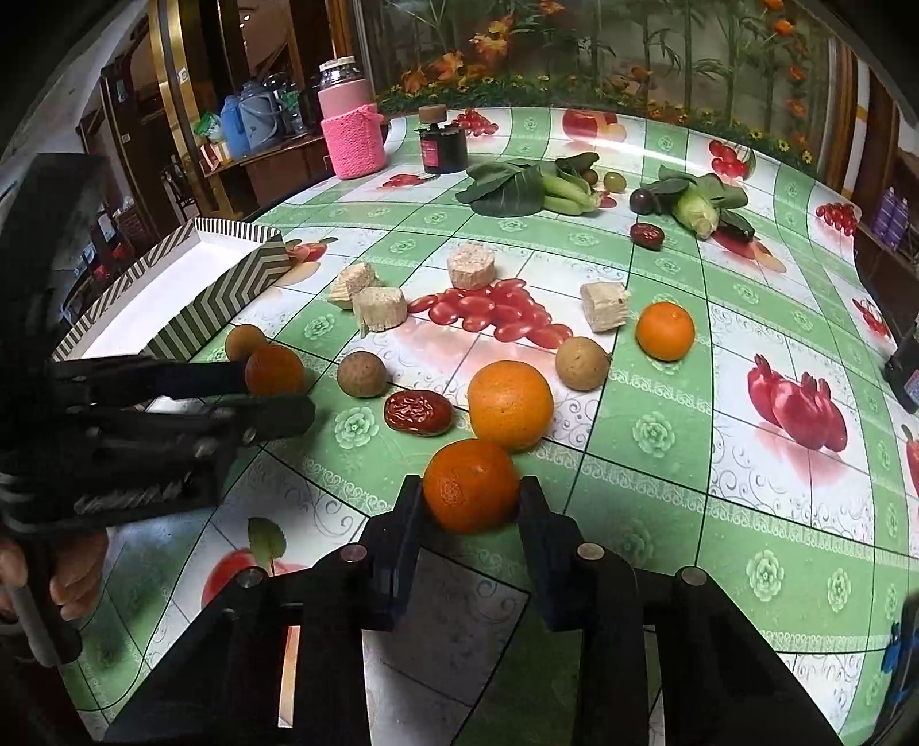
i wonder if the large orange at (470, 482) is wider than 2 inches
No

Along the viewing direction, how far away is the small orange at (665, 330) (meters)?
0.149

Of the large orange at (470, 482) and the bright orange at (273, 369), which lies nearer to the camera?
large orange

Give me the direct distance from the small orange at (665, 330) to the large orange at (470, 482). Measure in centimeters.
11.9

